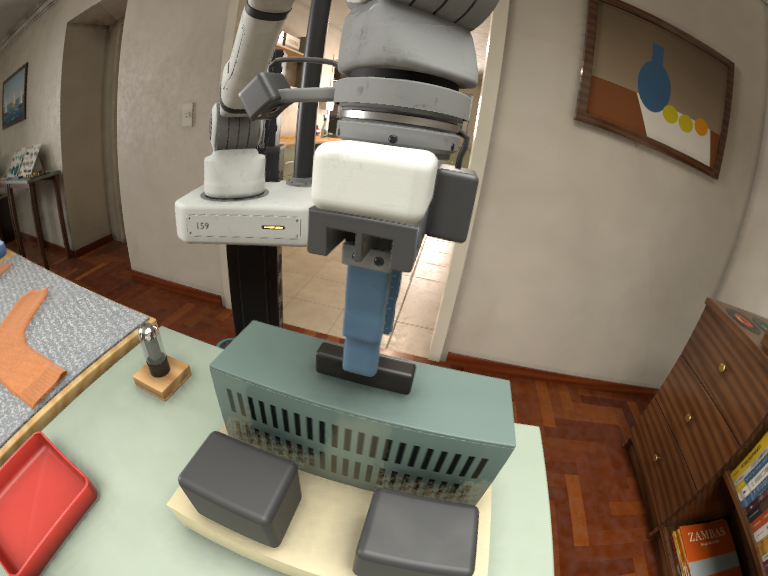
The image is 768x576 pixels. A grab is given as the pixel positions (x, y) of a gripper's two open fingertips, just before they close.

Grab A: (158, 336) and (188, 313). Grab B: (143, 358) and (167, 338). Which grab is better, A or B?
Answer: B

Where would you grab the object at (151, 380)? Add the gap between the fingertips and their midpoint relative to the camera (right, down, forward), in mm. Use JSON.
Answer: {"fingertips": [[133, 347], [172, 347]], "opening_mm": 56, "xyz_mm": [-285, 74, 343]}

